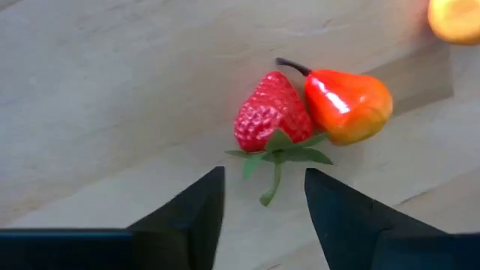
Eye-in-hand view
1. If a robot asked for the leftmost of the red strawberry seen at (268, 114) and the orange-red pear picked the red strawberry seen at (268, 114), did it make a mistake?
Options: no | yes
no
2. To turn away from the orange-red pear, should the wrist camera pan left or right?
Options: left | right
left
